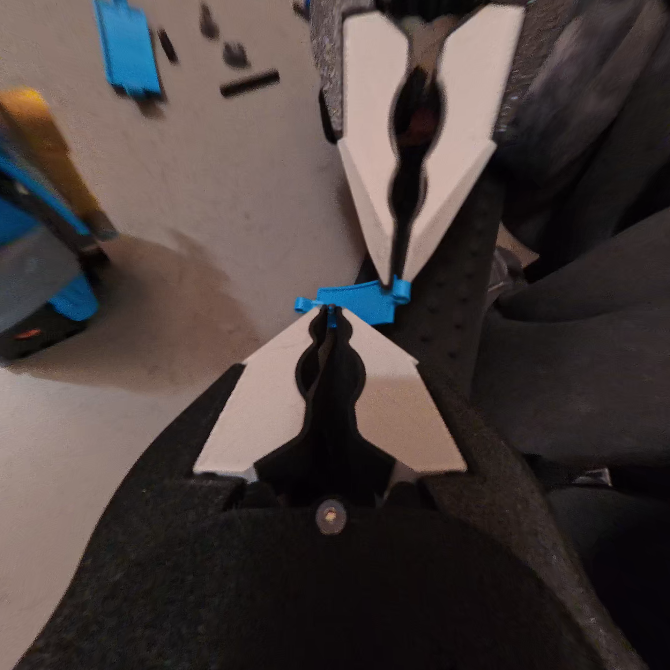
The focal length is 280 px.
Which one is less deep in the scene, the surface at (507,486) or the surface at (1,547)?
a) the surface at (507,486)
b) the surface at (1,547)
a) the surface at (507,486)
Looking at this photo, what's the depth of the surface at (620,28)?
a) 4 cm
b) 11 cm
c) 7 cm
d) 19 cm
d) 19 cm
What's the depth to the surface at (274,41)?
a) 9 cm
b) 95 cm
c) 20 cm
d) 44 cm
c) 20 cm
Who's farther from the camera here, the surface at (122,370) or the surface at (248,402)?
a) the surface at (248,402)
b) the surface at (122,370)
b) the surface at (122,370)
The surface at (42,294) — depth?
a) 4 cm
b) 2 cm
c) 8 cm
c) 8 cm
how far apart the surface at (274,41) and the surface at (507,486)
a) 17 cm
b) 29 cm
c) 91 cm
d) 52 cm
b) 29 cm
